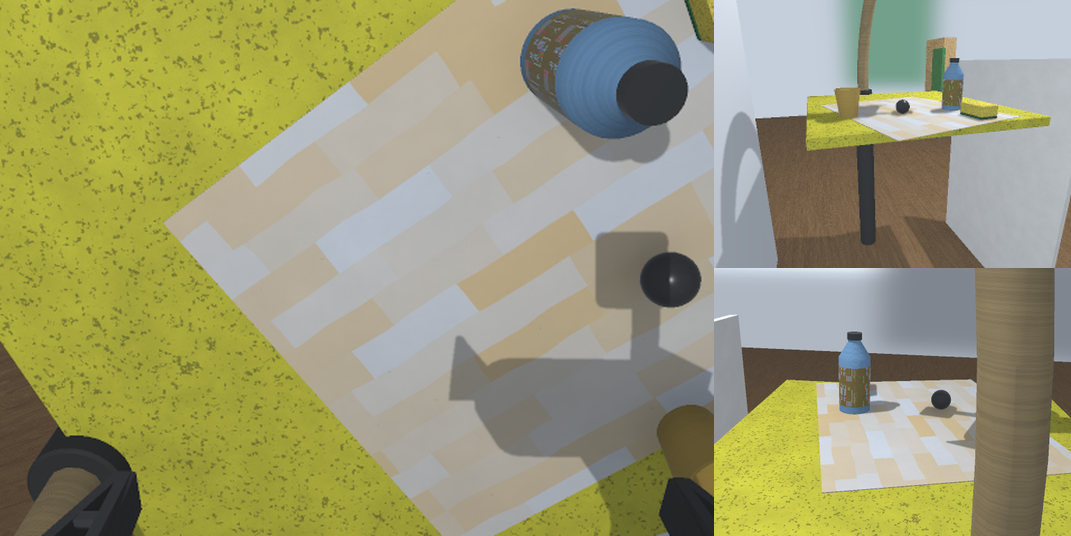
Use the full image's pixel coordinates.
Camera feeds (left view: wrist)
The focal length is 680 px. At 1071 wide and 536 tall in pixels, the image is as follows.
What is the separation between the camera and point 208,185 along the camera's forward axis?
20.48 inches

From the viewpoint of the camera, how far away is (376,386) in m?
0.588

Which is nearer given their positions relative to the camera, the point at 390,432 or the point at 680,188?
the point at 680,188

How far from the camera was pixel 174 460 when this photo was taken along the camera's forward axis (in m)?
0.624

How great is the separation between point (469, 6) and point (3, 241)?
39.8cm

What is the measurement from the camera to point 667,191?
51.6 centimetres

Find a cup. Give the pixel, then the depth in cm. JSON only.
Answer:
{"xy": [689, 444], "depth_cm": 54.5}

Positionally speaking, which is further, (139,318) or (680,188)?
(139,318)

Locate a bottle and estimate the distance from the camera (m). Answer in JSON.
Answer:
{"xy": [604, 72], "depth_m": 0.352}

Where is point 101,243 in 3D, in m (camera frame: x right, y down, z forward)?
(-0.203, -0.019, 0.540)

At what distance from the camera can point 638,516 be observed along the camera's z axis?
2.109 feet

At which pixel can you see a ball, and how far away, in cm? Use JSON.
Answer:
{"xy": [670, 280], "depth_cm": 50.2}

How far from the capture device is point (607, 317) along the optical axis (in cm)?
55.9

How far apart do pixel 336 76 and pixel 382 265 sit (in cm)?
15.1

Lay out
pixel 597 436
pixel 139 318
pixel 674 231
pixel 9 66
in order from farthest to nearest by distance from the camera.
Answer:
pixel 597 436 → pixel 139 318 → pixel 674 231 → pixel 9 66

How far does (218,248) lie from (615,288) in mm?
320

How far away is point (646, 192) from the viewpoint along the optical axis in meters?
0.517

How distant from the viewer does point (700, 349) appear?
0.569 m

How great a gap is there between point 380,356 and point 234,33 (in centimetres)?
27.9

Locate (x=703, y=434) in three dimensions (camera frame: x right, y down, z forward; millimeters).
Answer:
(278, 134, 545)
